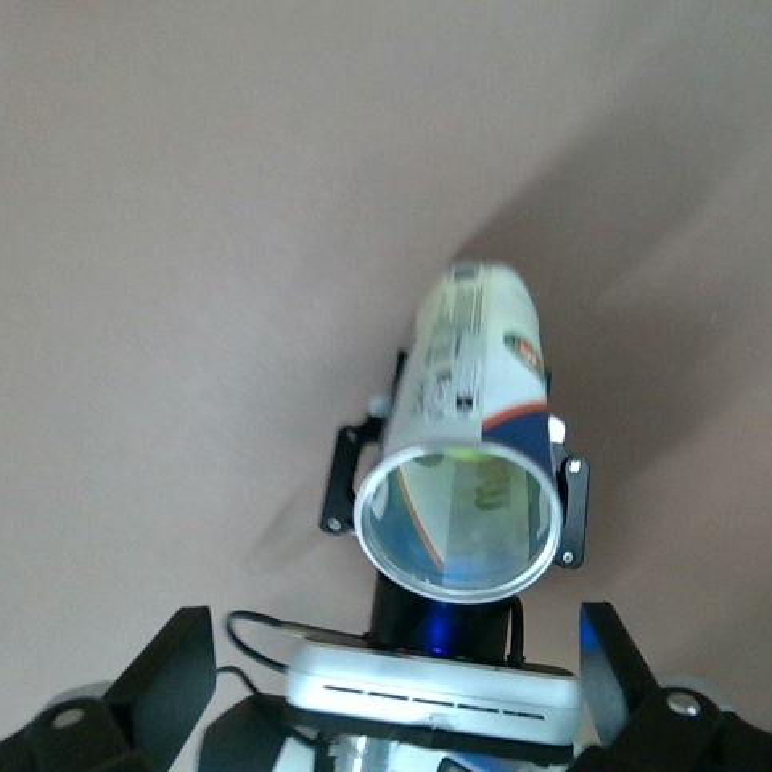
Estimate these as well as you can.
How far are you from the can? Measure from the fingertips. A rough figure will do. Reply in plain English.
The Euclidean distance from the gripper fingertips to the can is 65 mm.
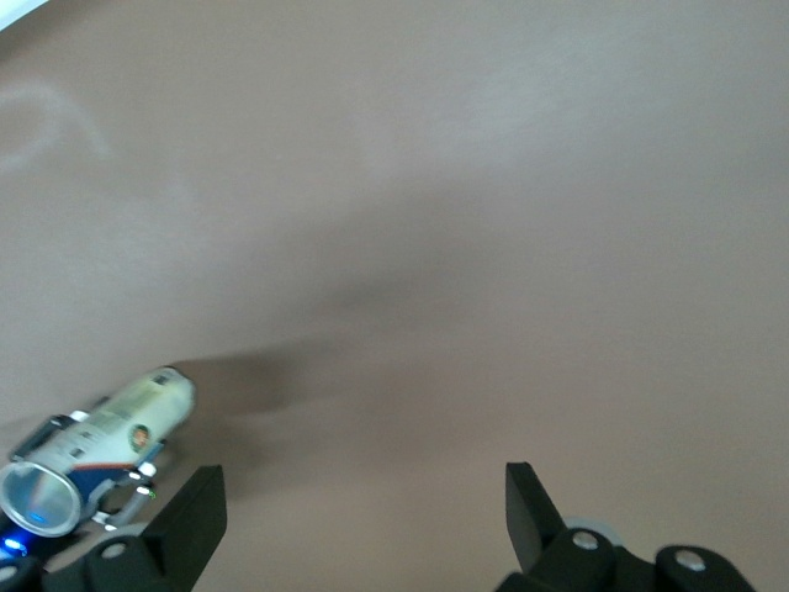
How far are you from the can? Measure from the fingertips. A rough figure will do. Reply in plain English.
The Euclidean distance from the gripper fingertips to the can is 393 mm.
